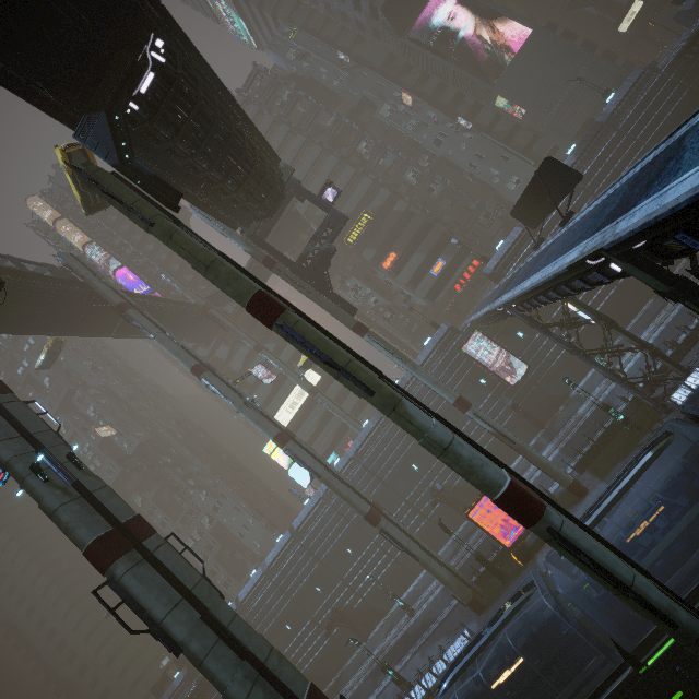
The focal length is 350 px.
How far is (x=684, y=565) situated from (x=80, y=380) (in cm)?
8018

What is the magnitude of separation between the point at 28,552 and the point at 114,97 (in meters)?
90.3

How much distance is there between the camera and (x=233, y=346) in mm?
55625

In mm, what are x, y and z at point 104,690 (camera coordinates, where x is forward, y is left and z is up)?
(63469, 44527, -61981)

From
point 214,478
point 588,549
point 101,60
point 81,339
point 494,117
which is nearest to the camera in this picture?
point 588,549

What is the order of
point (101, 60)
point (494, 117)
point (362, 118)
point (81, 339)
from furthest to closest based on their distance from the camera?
point (81, 339), point (362, 118), point (494, 117), point (101, 60)

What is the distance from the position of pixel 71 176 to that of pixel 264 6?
59.9 meters

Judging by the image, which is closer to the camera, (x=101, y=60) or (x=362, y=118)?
(x=101, y=60)

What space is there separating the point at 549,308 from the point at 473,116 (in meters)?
33.0

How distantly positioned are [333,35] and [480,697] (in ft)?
245

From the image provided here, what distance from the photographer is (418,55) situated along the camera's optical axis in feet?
161

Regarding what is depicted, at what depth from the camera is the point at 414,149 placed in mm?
49969

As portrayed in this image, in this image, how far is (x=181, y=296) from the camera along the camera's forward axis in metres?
57.0

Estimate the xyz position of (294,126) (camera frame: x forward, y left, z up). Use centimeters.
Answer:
(5138, 811, 3283)

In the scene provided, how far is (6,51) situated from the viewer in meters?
10.4

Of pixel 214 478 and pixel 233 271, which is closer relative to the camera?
pixel 233 271

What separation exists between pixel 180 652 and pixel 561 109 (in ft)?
202

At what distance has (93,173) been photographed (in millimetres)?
11953

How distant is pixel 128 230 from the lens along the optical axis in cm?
5906

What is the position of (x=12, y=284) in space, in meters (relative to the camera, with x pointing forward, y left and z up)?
(26.14, 25.20, 4.86)

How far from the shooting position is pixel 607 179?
110 ft

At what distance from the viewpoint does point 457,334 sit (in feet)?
121
